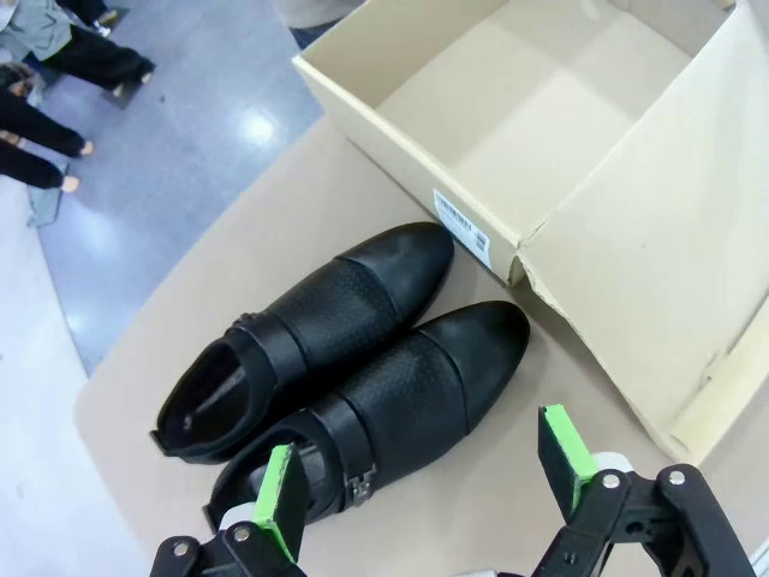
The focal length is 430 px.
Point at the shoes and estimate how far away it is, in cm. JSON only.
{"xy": [349, 349], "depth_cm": 30.4}
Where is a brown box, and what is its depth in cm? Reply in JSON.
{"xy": [404, 152], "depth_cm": 25.3}
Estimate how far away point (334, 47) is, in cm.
28.7
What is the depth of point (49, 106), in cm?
188.4
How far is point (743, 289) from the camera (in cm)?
28.3
